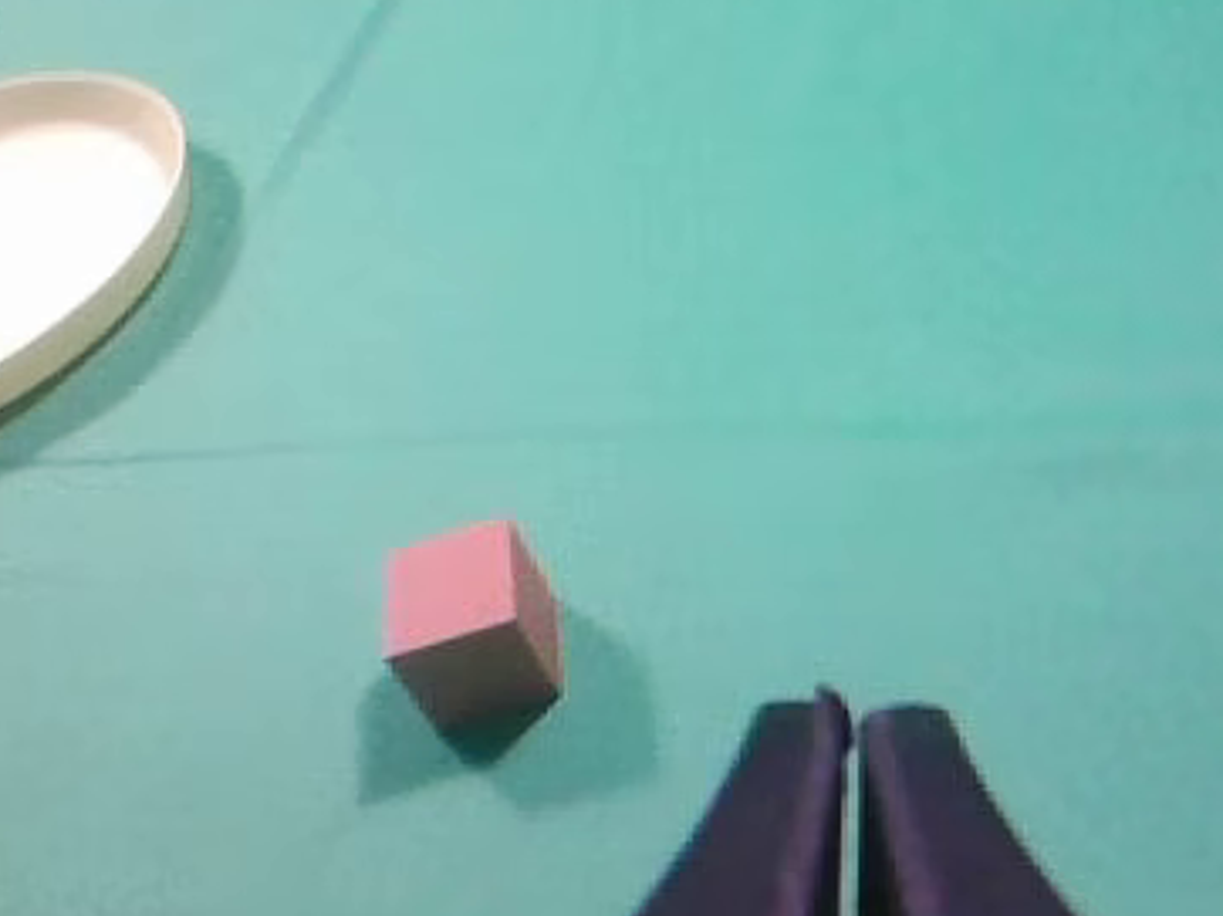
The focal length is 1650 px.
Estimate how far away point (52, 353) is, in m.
0.500
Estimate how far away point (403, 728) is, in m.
0.379
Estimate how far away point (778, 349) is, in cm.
44.4
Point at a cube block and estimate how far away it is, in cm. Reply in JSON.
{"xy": [474, 623], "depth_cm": 35.5}
